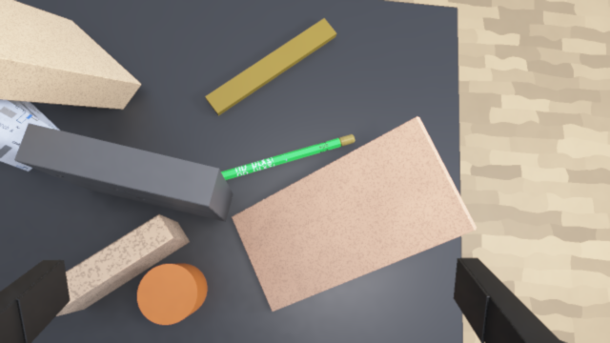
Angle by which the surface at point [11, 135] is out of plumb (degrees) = 0 deg
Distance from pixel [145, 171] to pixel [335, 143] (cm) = 17.0 cm
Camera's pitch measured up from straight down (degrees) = 12 deg
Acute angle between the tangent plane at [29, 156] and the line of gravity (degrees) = 90 deg
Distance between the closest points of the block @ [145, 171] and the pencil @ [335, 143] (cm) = 0.4 cm
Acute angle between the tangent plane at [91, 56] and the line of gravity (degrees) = 22 deg
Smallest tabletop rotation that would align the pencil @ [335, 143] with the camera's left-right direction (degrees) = 18 deg
